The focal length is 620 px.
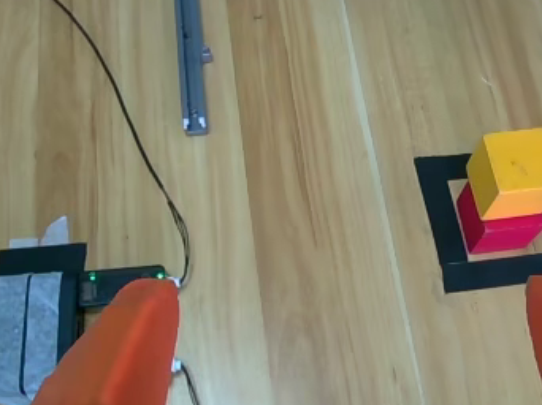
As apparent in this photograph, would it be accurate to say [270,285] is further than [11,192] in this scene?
No

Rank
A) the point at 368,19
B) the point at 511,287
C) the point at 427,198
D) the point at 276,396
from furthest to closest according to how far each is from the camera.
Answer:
1. the point at 368,19
2. the point at 427,198
3. the point at 511,287
4. the point at 276,396

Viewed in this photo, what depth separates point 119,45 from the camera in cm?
48.9

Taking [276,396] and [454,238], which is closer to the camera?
[276,396]

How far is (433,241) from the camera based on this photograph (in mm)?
410

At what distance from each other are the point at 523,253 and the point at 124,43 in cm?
32.9

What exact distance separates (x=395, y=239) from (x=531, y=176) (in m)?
0.103

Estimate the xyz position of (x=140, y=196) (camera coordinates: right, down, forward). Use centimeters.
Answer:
(-8.7, -0.3, 43.3)

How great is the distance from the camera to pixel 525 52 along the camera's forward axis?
477 millimetres

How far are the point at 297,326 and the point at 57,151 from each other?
0.208 metres

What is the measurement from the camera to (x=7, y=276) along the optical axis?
392 mm

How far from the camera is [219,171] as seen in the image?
0.439 metres

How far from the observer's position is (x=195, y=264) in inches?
16.12

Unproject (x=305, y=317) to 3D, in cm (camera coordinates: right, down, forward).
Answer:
(2.2, 7.3, 39.1)

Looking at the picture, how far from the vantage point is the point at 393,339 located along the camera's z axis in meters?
0.382

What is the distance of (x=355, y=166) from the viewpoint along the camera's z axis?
1.435 feet

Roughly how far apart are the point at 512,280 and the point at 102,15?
14.26 inches
